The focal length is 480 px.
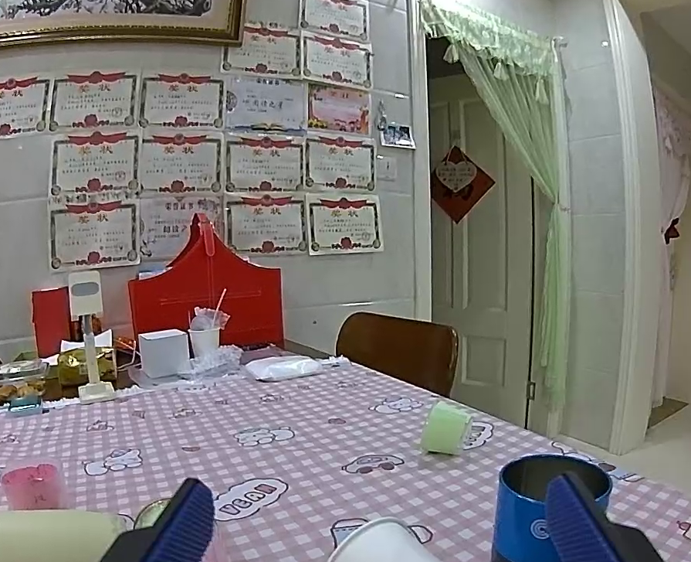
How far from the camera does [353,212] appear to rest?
163.4cm

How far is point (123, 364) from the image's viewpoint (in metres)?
1.057

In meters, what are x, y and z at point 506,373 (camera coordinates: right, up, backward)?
(0.854, -0.477, -2.391)

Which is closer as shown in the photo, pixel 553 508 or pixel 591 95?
pixel 553 508

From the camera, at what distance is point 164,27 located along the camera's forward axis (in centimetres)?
127.5

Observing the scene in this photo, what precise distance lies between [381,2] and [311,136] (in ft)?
2.205

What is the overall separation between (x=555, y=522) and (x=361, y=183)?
5.256 feet

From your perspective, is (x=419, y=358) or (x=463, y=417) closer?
(x=463, y=417)

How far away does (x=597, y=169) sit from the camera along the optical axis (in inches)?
80.50

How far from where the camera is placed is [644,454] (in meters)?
1.913

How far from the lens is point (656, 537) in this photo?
29.9cm

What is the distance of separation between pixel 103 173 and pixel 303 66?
0.744m

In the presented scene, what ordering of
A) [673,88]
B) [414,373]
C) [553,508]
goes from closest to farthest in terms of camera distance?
[553,508]
[414,373]
[673,88]

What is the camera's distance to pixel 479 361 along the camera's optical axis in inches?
97.99

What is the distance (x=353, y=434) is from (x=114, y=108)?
1.193 meters

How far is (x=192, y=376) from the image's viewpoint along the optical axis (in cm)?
89.4

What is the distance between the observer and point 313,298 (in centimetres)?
157.5

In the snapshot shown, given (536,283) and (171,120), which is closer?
(171,120)

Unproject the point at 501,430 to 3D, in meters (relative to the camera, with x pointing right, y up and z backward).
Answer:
(0.207, -0.194, -0.586)

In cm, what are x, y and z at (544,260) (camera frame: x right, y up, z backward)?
(98.6, 12.6, -224.0)

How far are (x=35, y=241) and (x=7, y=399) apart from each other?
0.561 meters

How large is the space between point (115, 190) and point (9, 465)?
95.7 centimetres

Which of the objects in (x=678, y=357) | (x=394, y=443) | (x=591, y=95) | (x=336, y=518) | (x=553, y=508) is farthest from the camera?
(x=678, y=357)
